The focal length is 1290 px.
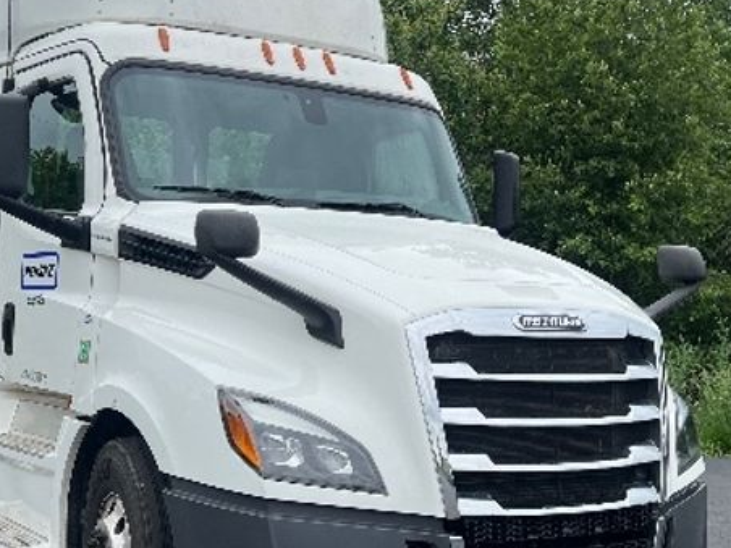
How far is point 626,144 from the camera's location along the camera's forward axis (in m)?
22.6

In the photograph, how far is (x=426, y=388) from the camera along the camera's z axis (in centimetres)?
425

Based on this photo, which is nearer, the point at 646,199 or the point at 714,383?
the point at 714,383

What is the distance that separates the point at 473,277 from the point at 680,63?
19.4m

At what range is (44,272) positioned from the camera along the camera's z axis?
5834 mm

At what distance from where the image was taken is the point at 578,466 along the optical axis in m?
4.47

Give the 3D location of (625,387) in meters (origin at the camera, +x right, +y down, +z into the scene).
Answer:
(0.94, 0.41, 4.71)

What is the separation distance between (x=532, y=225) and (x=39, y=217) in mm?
17377

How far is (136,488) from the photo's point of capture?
468cm

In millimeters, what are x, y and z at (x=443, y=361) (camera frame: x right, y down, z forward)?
(260, 291, 4301)

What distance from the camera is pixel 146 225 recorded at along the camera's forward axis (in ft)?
16.8

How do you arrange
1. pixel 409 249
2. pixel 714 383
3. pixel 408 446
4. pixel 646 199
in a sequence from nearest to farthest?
pixel 408 446
pixel 409 249
pixel 714 383
pixel 646 199

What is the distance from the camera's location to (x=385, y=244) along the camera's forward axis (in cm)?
510

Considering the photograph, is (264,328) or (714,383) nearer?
(264,328)

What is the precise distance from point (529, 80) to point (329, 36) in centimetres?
1695

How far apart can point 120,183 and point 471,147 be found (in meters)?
19.2

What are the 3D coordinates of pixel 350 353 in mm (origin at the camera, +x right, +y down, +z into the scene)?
(-53, 268, 4362)

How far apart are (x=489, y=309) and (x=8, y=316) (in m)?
2.78

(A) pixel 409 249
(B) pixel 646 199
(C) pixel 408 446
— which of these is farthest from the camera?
(B) pixel 646 199

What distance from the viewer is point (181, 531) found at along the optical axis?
4392mm

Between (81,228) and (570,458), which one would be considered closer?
(570,458)

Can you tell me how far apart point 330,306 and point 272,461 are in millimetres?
586

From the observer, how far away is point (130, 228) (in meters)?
5.18
